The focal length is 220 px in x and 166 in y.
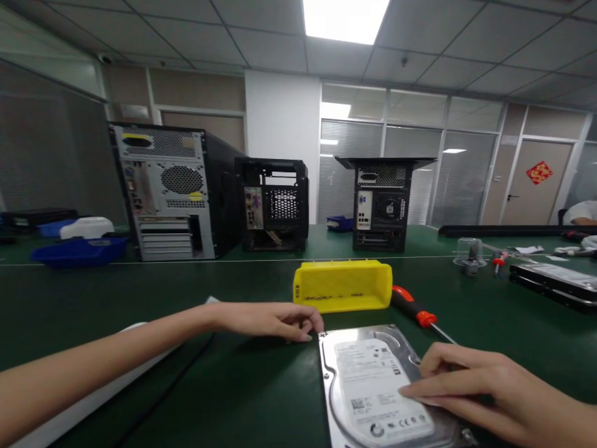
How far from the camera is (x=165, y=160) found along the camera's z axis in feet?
1.992

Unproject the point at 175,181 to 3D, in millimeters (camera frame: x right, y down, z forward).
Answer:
(-282, -137, 619)

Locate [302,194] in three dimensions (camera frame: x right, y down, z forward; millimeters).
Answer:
(18, -116, 677)

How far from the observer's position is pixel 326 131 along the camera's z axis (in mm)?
3500

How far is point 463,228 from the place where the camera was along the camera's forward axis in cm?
82.9

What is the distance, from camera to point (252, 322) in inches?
9.74

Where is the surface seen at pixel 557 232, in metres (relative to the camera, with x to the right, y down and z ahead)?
(1.316, 0.057, 0.850)

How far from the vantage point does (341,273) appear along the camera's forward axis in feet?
1.212

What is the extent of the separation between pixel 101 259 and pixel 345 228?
74.1 cm

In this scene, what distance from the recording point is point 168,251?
67.4cm

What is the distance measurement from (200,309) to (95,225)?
90.9 cm

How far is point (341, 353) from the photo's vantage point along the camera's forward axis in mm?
232

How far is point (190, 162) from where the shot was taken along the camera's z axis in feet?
1.977

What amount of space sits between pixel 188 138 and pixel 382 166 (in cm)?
48.6

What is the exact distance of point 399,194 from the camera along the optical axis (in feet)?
1.966
